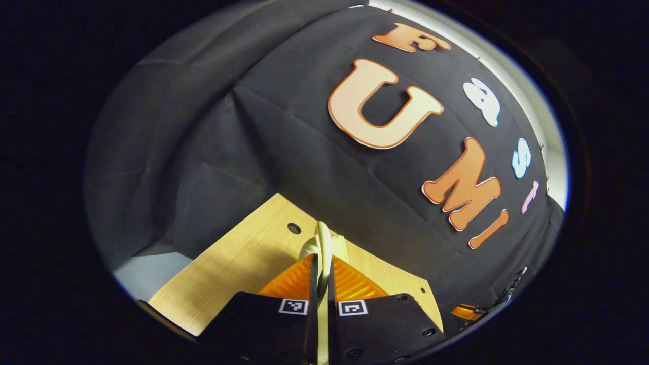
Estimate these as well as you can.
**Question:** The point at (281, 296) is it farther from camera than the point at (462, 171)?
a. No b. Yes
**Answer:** a.

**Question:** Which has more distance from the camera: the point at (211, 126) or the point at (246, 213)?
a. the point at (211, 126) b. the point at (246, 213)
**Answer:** b.

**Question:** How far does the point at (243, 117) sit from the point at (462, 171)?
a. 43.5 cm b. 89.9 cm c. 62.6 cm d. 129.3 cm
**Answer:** b.

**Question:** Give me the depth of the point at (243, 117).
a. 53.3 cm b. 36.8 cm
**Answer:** a.

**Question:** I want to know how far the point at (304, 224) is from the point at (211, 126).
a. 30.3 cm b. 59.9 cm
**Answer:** b.

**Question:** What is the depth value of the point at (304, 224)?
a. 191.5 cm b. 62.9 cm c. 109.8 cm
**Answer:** b.

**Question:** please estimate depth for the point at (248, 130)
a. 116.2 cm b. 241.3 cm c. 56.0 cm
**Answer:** c.

